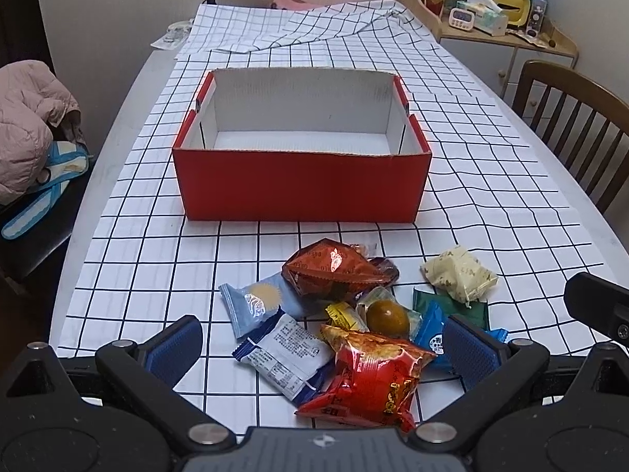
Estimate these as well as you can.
Jaw opening for the copper-brown Oreo packet at (x=328, y=270) (millimetres)?

52

How wide is the red cardboard box from the gripper's point of view (millimetres)?

286

How far off is the pale blue snack packet at (x=250, y=305) from whoever took this picture (millimetres)?

367

Work out whether the copper-brown Oreo packet at (x=328, y=270) or the small candy at (x=371, y=389) is the more distant one.

copper-brown Oreo packet

